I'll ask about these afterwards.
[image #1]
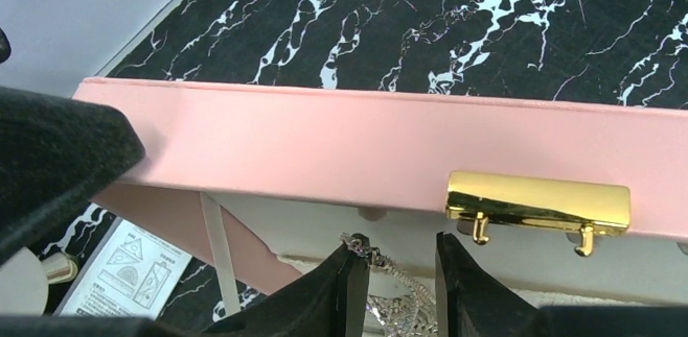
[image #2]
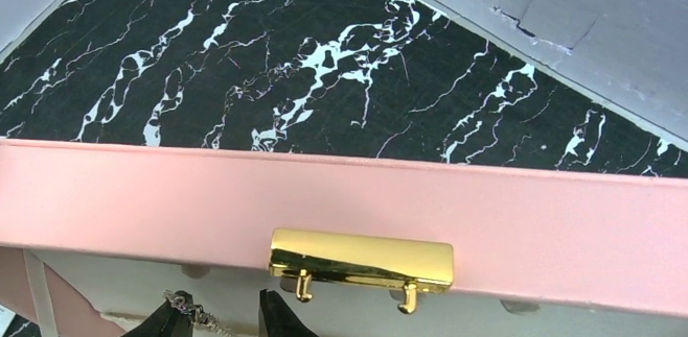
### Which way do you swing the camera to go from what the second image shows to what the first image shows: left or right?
left

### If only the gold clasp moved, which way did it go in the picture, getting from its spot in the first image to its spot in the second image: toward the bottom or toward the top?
toward the bottom

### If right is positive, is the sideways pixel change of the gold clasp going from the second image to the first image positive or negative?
positive

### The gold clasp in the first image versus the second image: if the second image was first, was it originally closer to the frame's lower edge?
yes

